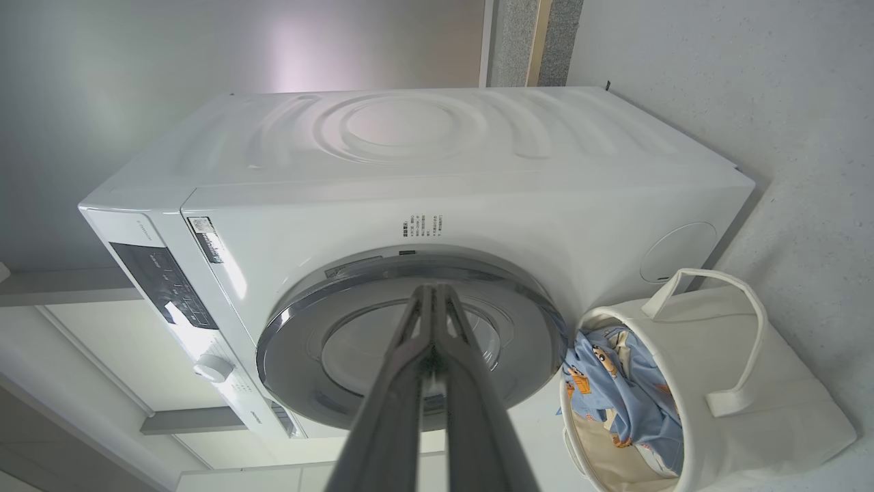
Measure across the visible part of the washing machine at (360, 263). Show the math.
True size ≈ 83.0 cm
Edges: (123, 268), (707, 256)
Apparent size = √((707 − 123)² + (268 − 256)²) = 584 px
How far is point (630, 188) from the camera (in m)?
0.409
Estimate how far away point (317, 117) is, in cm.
57.6
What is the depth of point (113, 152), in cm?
119.1
